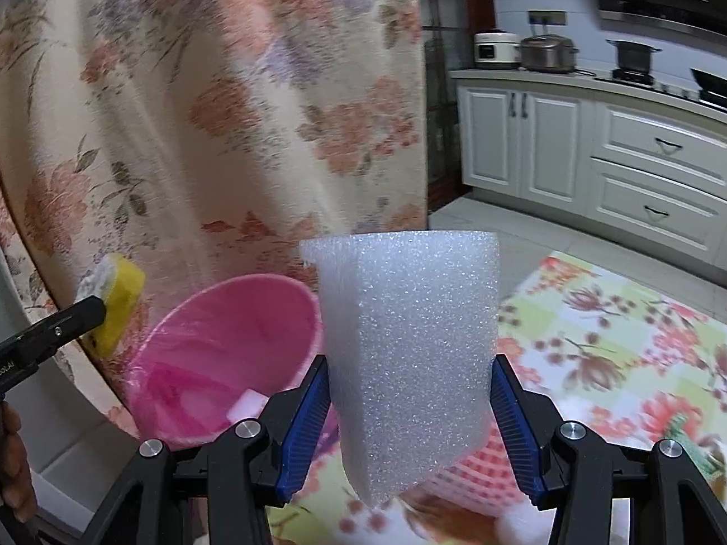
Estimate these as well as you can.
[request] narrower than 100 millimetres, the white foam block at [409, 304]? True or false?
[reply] True
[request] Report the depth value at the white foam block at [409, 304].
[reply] ~94 millimetres
